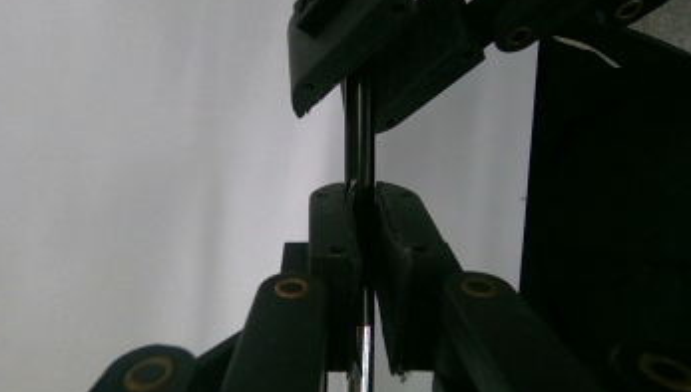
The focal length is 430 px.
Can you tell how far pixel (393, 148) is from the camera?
19.6 cm
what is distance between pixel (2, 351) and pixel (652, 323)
30.2 cm
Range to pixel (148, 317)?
17.1 cm
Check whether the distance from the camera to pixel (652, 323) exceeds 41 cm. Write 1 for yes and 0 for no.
0
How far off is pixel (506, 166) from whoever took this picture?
20.3 cm
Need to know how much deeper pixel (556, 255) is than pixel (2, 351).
10.3 cm
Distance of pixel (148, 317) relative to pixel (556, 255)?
22.5 cm
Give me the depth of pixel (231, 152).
18.4 cm
